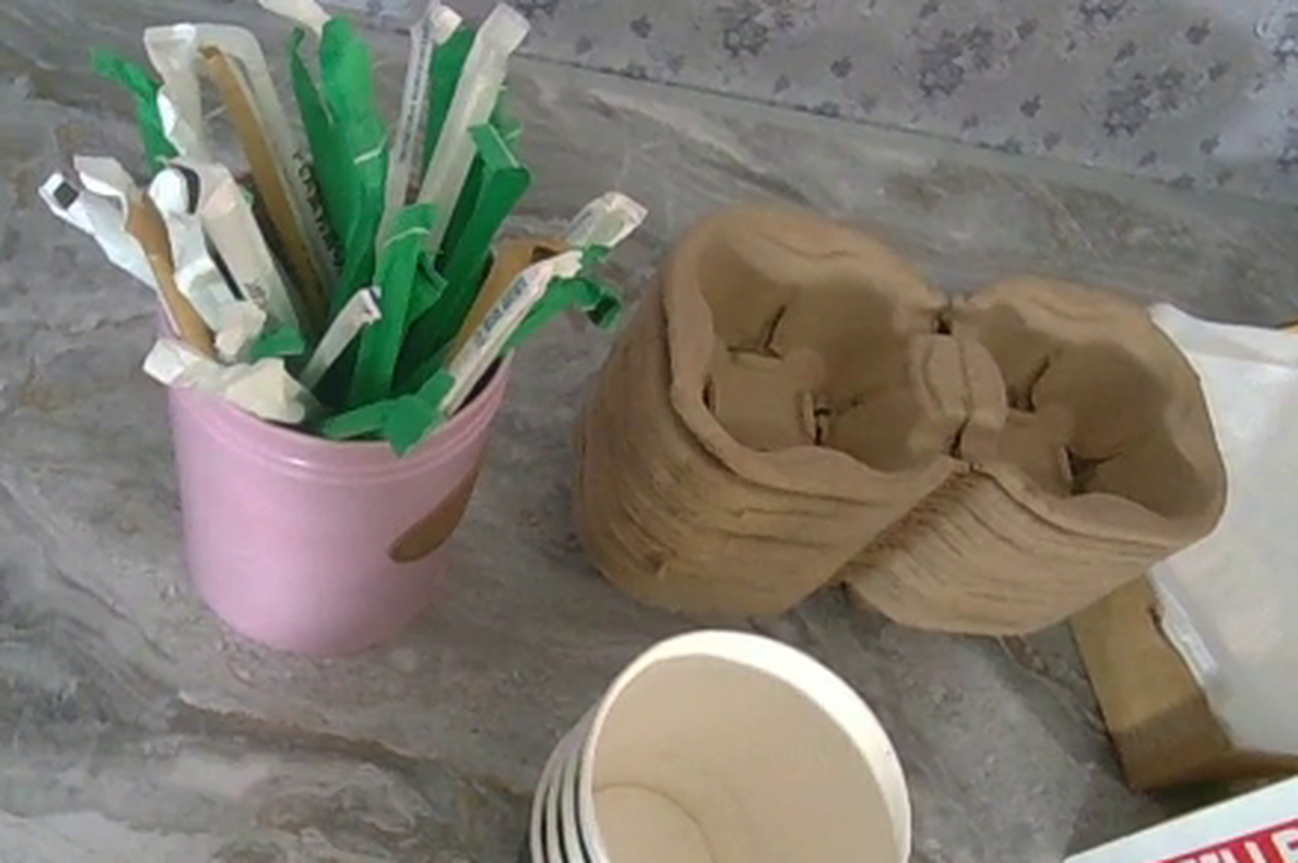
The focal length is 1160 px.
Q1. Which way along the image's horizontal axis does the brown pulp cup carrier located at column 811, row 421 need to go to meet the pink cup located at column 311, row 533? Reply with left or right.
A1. left

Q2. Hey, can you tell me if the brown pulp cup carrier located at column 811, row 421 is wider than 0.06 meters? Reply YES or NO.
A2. YES

